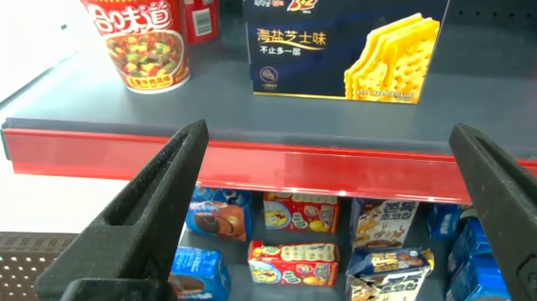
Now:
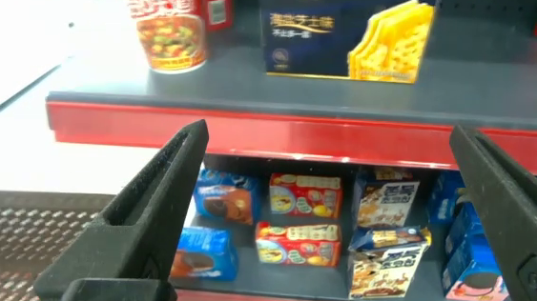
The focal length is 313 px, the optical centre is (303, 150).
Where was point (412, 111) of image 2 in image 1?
[416, 140]
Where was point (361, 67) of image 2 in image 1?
[358, 86]
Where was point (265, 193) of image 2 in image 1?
[259, 209]
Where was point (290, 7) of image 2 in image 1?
[279, 21]
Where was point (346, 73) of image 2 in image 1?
[342, 93]
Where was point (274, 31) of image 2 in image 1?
[261, 48]
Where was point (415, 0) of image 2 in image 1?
[419, 14]
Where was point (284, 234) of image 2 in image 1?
[278, 255]
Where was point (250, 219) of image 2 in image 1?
[243, 235]
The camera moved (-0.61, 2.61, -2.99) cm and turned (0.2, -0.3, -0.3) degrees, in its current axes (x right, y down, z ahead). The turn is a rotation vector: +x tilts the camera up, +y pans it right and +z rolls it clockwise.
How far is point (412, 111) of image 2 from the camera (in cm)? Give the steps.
Same point in image 1: (416, 140)
Lens distortion: small
Without the rotation = (416, 140) rotated by (-0.2, 0.3, 0.3) degrees = (418, 142)
Shift in y = 142 - 111 = 31 px
Pixels from centre = 142 - 150 = -8 px
Depth = (focal length * move down - pixels from centre * move ahead) / shift = (313 * 2.61 - (-8) * (-2.99)) / 31 = (816.93 - 23.92) / 31 = 793.01 / 31 = 25.6 cm
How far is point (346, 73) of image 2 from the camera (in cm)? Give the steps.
Same point in image 1: (342, 93)
Lens distortion: small
Without the rotation = (342, 93) rotated by (-0.2, 0.3, 0.3) degrees = (344, 94)
Shift in y = 94 - 73 = 21 px
Pixels from centre = 94 - 150 = -56 px
Depth = (focal length * move down - pixels from centre * move ahead) / shift = (313 * 2.61 - (-56) * (-2.99)) / 21 = (816.93 - 167.44) / 21 = 649.49 / 21 = 30.9 cm
